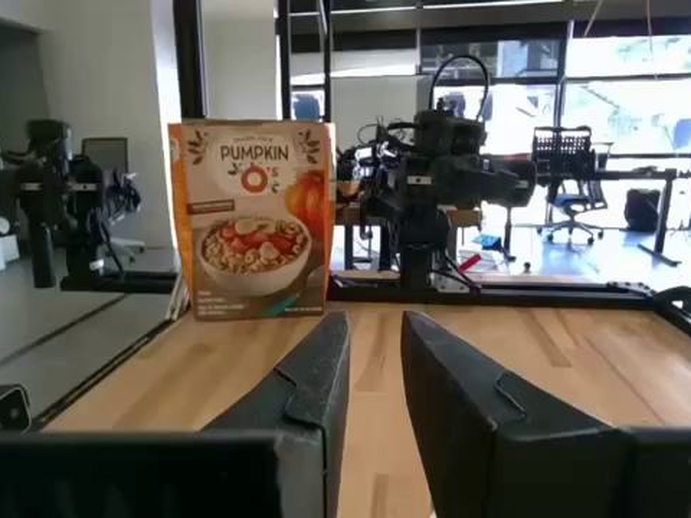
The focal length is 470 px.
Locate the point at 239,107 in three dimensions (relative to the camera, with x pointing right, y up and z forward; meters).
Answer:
(-0.794, 1.138, 3.517)

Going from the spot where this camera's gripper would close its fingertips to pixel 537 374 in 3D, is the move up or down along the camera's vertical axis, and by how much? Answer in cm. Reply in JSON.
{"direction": "down", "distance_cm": 11.2}

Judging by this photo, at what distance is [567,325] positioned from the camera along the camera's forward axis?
668 mm

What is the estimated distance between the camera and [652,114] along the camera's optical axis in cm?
438.2

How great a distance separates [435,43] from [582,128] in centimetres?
156.8

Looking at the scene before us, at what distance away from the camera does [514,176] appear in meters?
0.557

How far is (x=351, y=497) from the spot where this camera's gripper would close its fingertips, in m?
0.290

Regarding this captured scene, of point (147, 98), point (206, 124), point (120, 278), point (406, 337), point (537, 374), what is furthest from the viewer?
point (147, 98)

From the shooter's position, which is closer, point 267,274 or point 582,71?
point 267,274

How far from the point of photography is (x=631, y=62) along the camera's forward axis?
14.173ft

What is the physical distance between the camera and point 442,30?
442.9 cm

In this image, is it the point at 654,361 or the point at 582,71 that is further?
the point at 582,71

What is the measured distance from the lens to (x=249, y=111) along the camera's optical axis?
3.518 meters

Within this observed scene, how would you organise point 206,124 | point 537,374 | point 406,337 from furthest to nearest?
point 206,124, point 537,374, point 406,337

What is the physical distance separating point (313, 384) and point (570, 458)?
36 millimetres

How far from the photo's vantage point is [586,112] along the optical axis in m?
4.456

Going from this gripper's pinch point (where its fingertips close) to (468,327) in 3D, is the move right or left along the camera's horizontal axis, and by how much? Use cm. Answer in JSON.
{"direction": "right", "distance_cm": 16.4}

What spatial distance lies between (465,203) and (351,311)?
0.263 m

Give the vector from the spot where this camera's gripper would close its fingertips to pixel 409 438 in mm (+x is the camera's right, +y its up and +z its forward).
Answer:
(48, -142, 312)

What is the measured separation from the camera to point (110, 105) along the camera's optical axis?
12.248 feet

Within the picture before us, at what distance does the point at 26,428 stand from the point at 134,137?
3.836m

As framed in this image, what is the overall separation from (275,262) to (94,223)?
0.351 m

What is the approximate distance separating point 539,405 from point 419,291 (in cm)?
71.1

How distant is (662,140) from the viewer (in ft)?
14.474

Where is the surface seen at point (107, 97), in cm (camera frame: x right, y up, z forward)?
(-190.2, 129.3, 371.8)

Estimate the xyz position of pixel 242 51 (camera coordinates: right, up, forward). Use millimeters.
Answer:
(-758, 1531, 3446)

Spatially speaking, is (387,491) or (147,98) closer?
(387,491)
